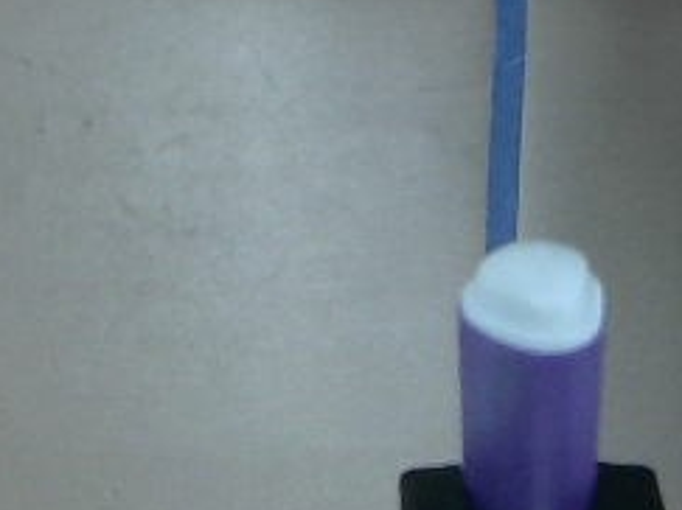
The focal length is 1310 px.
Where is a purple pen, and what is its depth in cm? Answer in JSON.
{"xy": [534, 301], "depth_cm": 13.9}
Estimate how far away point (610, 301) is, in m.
0.433
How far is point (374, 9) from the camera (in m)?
0.406
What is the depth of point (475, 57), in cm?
41.0
